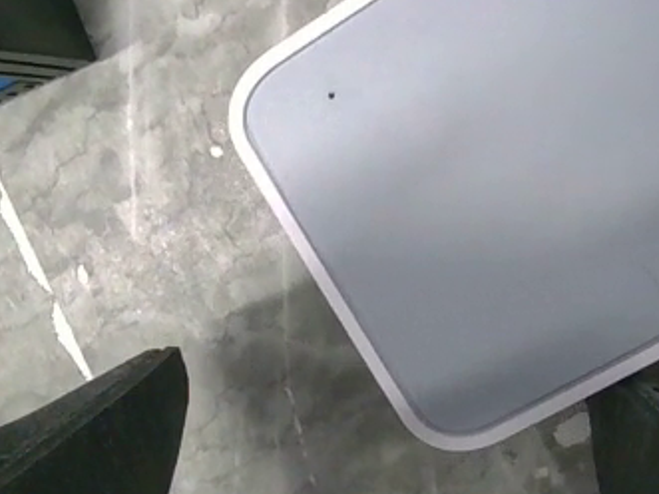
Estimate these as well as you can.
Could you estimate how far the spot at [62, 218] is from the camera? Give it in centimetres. About 17 centimetres
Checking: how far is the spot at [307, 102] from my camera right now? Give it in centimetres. About 13 centimetres
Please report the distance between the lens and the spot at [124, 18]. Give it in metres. About 0.16 metres
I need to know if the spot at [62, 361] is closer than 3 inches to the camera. No
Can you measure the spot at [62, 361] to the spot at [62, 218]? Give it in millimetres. About 28 millimetres
